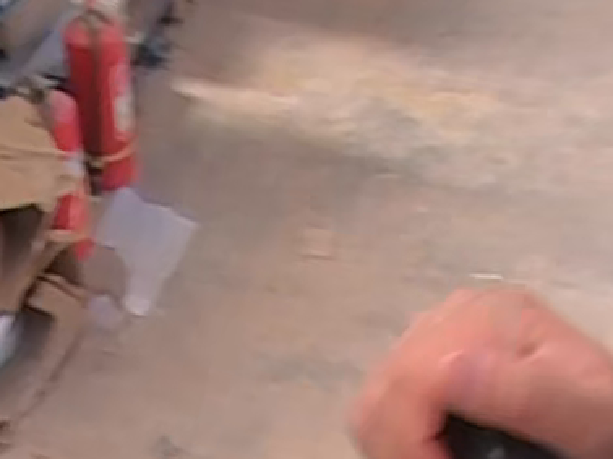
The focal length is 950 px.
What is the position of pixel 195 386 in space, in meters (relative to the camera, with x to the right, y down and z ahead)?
(-0.203, 0.291, 1.746)

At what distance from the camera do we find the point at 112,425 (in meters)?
1.660

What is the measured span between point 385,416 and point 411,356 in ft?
0.086

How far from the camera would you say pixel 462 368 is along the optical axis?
0.310 m

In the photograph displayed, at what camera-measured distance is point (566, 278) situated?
6.465ft

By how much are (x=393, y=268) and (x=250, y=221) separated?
32.7cm

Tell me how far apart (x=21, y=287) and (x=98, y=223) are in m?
0.412

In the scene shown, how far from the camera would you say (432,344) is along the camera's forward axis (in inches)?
12.61

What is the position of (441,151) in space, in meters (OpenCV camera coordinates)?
(0.300, -0.172, 2.318)

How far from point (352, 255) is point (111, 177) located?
53.5 centimetres

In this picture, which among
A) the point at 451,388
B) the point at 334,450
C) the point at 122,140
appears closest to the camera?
the point at 451,388

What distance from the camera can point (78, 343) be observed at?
175.1cm

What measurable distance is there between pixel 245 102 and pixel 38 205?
87.4 cm

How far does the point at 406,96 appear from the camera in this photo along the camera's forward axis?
2452 mm

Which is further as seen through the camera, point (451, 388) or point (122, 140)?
point (122, 140)

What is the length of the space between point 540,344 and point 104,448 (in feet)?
4.614

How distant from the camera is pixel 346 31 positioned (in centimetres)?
254.1

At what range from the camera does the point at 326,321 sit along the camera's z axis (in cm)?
187.5

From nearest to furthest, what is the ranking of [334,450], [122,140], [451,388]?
[451,388]
[334,450]
[122,140]

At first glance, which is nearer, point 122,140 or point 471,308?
point 471,308

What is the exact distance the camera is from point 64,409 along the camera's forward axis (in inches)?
65.17

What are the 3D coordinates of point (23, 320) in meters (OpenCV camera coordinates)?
(-0.513, 0.163, 1.681)
